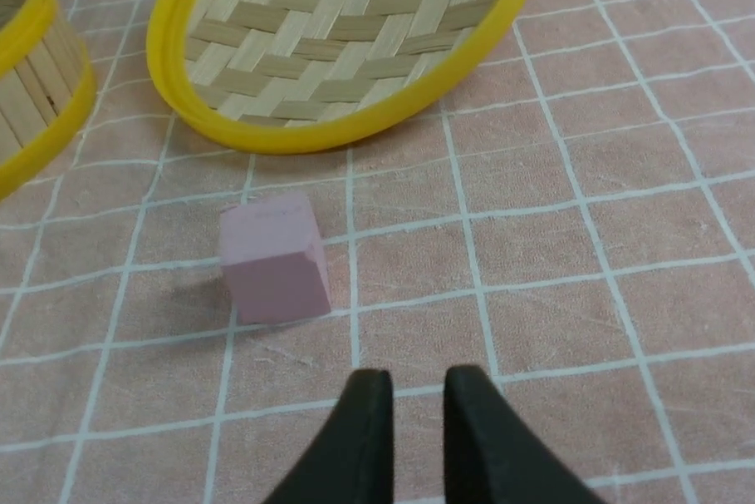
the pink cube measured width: 0.04 meters
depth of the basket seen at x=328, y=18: 0.42 meters
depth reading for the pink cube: 0.26 meters
